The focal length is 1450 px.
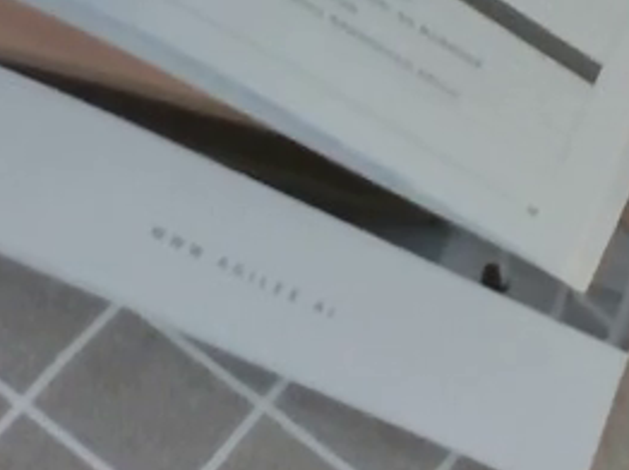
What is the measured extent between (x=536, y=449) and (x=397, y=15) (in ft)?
0.42

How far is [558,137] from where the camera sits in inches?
16.47

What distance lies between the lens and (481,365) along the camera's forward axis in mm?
397

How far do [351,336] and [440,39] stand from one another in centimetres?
9.0

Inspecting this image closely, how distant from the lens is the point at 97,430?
0.39 meters

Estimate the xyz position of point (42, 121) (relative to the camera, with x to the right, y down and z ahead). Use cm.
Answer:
(-7.3, -3.1, 40.2)

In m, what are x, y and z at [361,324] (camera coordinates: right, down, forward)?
(0.013, 0.025, 0.395)

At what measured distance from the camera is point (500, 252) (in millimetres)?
408

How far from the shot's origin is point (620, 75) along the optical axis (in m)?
0.43

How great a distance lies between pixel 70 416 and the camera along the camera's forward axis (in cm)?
38.8

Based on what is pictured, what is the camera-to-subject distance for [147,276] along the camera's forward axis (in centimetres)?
39.1

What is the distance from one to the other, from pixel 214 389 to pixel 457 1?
0.13m

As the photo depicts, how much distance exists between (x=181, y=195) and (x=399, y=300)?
6.6 centimetres

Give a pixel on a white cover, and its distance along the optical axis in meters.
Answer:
(226, 272), 0.394 meters

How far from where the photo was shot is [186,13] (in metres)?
0.40
